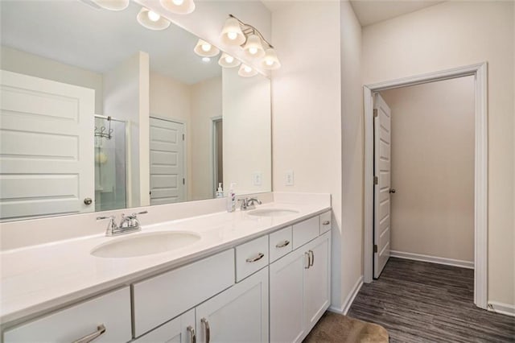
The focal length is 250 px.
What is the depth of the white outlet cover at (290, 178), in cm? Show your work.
Opposite edges: (289, 169), (289, 185)
Real size ≈ 13.9 cm
Size in pixels = 185 − 169 = 16 px
Distance from the camera = focal length × real size ÷ size in pixels = 250 × 13.9 ÷ 16 = 217.2 cm
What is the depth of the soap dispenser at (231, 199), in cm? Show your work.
Opposite edges: (231, 182), (231, 212)
Real size ≈ 20.5 cm
Size in pixels = 212 − 182 = 30 px
Distance from the camera = focal length × real size ÷ size in pixels = 250 × 20.5 ÷ 30 = 170.8 cm
